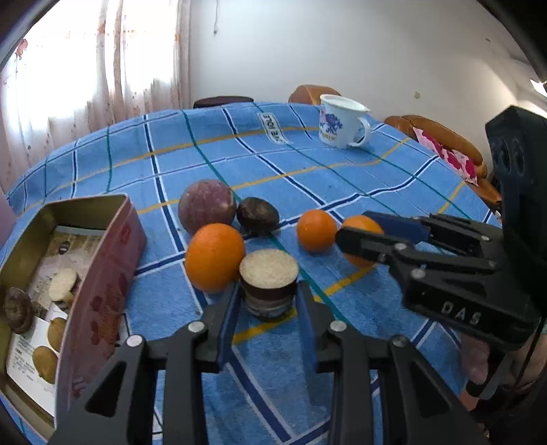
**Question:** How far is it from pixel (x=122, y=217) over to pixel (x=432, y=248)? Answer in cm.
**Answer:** 29.8

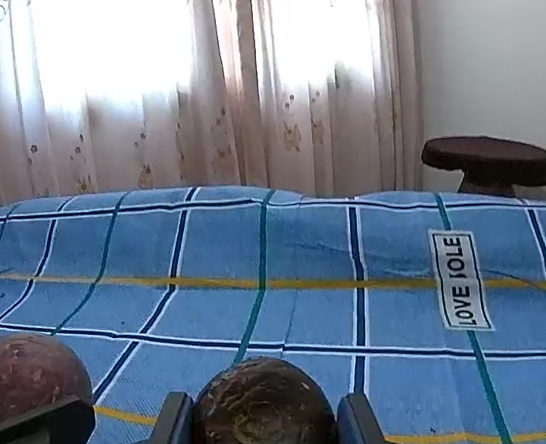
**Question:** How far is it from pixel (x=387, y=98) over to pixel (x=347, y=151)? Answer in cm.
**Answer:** 36.4

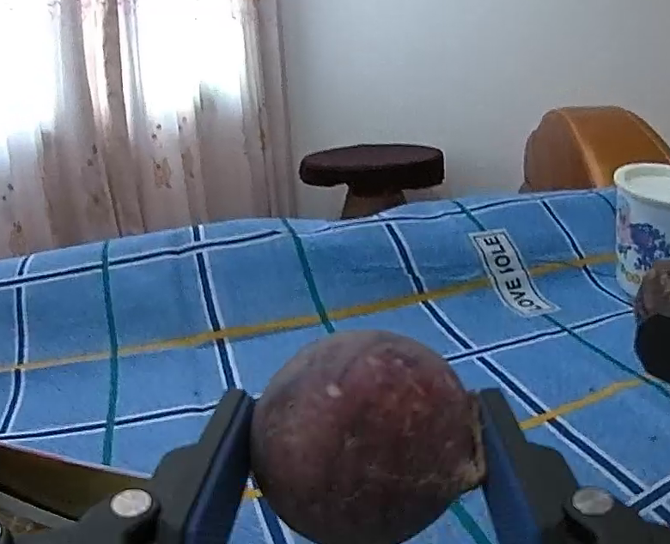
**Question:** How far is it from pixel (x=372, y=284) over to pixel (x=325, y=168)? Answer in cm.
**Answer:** 169.5

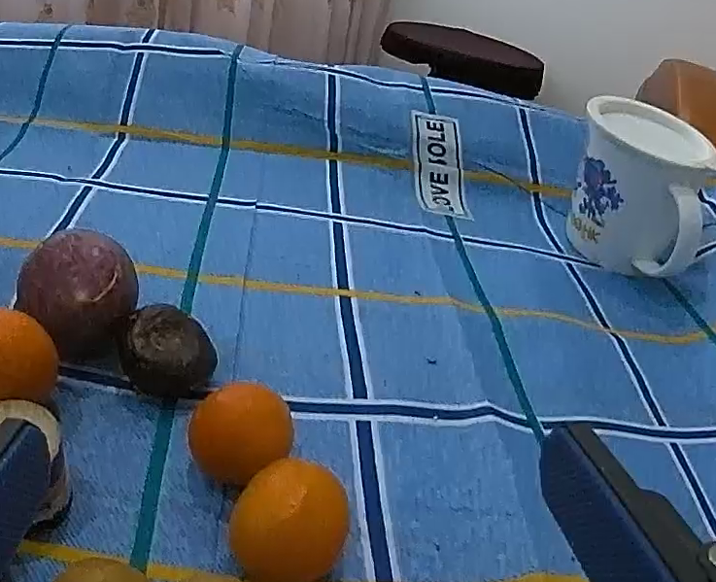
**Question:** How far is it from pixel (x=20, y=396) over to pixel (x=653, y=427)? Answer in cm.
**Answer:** 26.8

